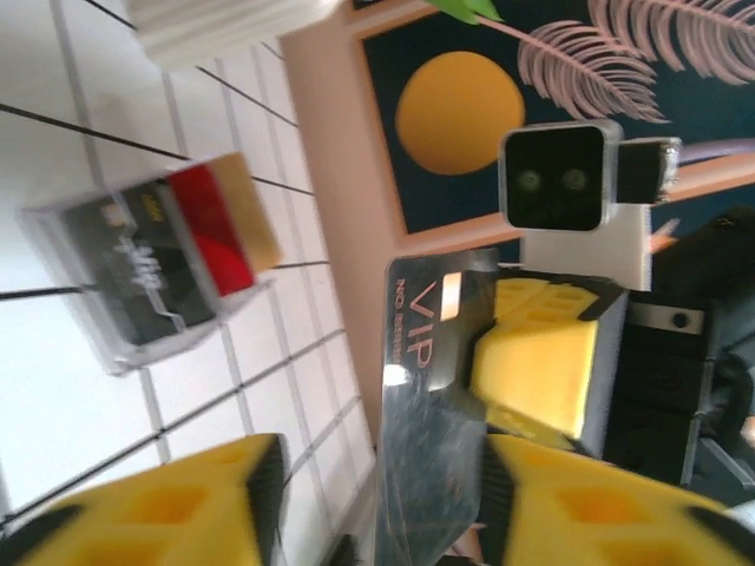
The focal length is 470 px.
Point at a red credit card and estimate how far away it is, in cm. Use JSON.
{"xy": [195, 188], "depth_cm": 29.5}
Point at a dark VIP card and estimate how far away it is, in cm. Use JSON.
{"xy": [143, 276], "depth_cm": 27.1}
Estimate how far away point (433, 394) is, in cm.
11.3
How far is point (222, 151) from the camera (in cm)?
45.4
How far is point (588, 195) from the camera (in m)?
0.184
